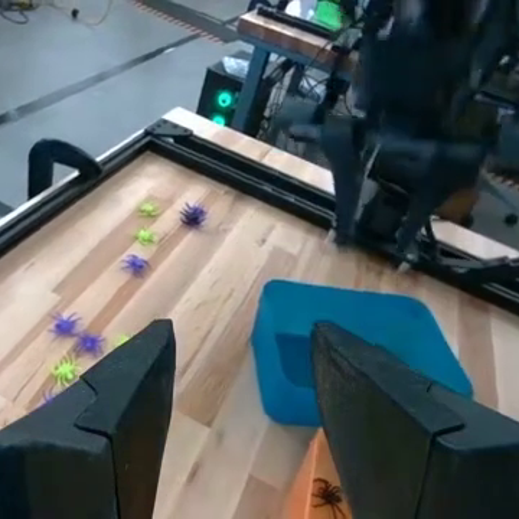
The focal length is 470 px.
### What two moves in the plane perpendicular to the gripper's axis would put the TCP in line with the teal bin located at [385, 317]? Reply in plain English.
Aligning the claw with the teal bin located at [385, 317] in the gripper's own frame takes 18.3cm right and 17.1cm down.

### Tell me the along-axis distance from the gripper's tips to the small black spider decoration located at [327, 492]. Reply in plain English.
Around 20.2cm forward.

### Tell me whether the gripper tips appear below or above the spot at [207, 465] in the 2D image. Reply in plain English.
The gripper tips appear above the spot at [207, 465] in the 2D image.

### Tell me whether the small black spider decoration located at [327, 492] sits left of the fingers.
no

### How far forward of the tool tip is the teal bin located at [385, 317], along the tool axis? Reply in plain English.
Roughly 35.6cm ahead of the tips.

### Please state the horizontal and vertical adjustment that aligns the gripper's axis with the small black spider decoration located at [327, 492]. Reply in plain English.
It's 9.2cm right and 25.6cm down in the gripper's frame.

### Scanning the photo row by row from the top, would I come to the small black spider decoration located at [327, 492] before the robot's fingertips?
No.

